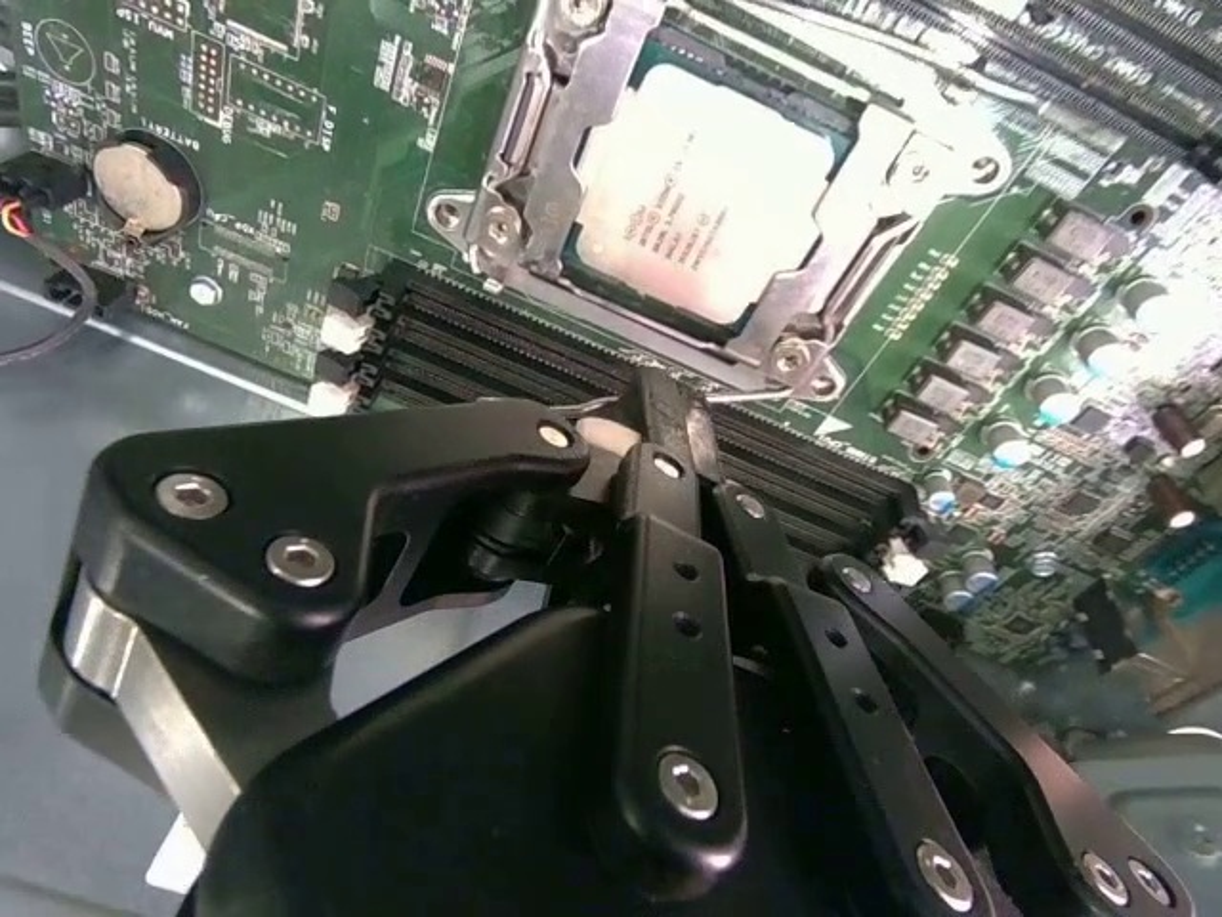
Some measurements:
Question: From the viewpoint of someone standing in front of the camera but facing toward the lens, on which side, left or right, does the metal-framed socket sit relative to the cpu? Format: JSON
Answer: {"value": "right"}

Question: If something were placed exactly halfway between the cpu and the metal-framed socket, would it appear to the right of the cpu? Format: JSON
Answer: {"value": "no"}

